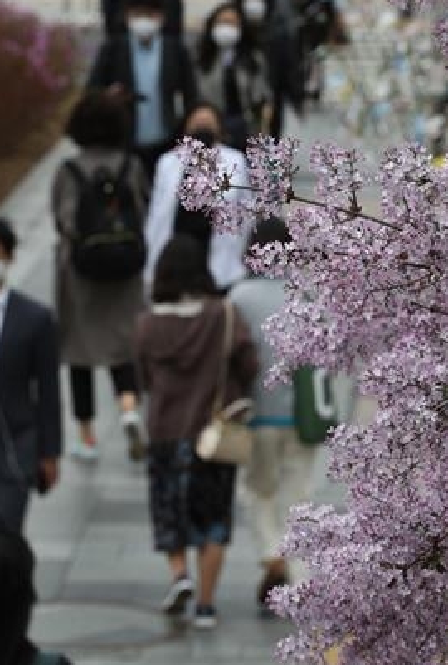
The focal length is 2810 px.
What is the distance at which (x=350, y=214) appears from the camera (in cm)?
319

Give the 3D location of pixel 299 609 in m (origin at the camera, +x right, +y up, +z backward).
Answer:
(0.09, -0.33, -3.39)

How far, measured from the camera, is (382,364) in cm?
320

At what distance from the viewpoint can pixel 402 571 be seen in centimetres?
332

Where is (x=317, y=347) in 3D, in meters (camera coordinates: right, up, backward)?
(0.11, -0.02, -3.36)

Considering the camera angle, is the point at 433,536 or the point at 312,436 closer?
the point at 433,536

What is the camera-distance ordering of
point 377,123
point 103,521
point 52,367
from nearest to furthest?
1. point 52,367
2. point 103,521
3. point 377,123

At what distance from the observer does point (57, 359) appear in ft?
35.4

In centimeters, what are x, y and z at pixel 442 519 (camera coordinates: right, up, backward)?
(25, -22, -328)

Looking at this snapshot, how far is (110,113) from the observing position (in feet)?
42.3

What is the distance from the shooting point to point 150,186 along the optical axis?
47.8ft

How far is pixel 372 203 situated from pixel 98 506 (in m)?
9.92

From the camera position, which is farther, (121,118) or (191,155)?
(121,118)

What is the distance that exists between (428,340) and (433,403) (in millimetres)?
72

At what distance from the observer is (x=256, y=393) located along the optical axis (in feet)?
36.1

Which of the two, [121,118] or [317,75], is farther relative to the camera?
[317,75]

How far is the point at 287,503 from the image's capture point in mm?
11458

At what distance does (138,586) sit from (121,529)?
807mm

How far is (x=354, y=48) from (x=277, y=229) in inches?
728

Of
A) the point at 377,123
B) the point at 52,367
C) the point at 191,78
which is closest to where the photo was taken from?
the point at 52,367

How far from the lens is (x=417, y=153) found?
317 cm

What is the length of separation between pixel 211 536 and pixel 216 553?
0.23ft

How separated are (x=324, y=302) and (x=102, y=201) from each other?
386 inches
